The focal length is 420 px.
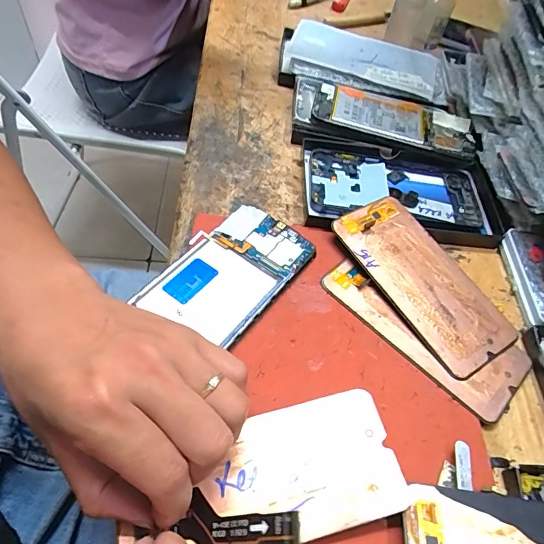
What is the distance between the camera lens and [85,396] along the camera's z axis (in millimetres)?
170

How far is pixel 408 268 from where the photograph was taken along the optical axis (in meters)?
0.324

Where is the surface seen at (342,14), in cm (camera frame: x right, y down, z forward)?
(9.7, -34.6, 59.9)

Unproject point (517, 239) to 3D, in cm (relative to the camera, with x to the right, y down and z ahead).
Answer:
(20.9, -2.6, 35.6)

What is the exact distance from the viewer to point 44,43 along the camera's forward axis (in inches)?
60.77

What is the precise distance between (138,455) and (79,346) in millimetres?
57

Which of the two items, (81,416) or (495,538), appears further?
(495,538)

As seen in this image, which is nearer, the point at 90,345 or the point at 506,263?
the point at 90,345

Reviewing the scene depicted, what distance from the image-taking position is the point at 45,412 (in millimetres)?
182

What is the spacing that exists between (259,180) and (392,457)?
0.833ft

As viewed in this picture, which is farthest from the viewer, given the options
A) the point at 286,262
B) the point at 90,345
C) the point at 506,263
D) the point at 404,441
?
the point at 506,263

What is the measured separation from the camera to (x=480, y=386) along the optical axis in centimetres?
27.8

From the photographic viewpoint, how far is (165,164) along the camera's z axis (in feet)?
4.486

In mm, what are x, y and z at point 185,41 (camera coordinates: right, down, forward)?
(-151, -400, 781)

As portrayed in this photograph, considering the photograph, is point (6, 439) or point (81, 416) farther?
point (6, 439)

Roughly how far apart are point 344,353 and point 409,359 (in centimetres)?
4.7

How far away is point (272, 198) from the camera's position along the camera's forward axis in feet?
1.226

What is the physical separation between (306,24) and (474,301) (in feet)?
1.216

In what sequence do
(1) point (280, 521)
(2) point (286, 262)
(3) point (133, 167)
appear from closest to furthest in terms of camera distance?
1. (1) point (280, 521)
2. (2) point (286, 262)
3. (3) point (133, 167)

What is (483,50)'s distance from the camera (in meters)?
0.430

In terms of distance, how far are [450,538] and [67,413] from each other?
19.5 centimetres

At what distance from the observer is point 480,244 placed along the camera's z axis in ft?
1.187

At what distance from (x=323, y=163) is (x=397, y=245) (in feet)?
0.384
